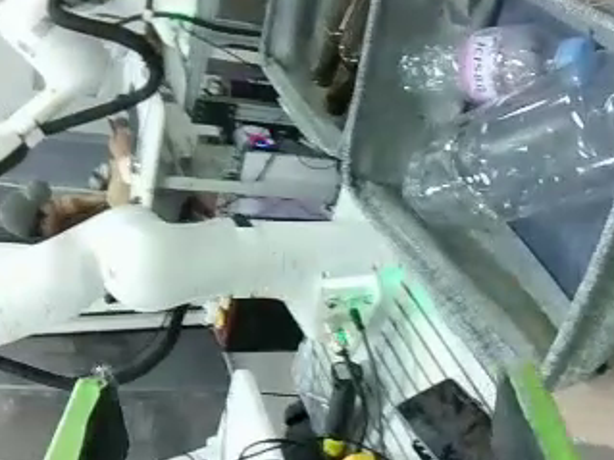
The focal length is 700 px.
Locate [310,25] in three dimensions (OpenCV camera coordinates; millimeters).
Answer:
(5, -254, 846)

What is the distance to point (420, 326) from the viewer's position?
0.857 metres

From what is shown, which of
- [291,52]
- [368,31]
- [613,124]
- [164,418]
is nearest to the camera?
[613,124]

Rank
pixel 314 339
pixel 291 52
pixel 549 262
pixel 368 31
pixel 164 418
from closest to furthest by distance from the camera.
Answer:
1. pixel 549 262
2. pixel 368 31
3. pixel 291 52
4. pixel 314 339
5. pixel 164 418

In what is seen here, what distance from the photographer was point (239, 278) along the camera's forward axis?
92.0 cm

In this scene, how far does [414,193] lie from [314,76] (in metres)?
0.313

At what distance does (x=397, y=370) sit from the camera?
89.0 cm

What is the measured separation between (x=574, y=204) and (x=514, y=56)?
131mm

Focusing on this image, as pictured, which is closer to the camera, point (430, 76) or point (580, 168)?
point (580, 168)

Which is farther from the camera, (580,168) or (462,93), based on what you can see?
(462,93)

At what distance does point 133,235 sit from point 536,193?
0.546 m

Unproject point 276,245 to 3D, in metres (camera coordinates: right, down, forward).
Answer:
(-0.041, 0.021, 0.937)

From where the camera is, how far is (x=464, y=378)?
75.9 cm

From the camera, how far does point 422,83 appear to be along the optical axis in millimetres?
569

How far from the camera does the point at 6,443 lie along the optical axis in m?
3.149

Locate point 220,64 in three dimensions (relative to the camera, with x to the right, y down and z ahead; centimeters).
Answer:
(-30.8, -58.9, 242.7)

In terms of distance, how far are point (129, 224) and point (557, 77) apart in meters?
0.584

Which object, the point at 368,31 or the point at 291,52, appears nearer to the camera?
the point at 368,31

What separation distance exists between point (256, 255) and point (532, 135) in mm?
511

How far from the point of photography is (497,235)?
519 mm

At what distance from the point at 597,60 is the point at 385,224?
0.663 ft

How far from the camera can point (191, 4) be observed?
2.069 m

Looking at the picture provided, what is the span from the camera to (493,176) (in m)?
0.496
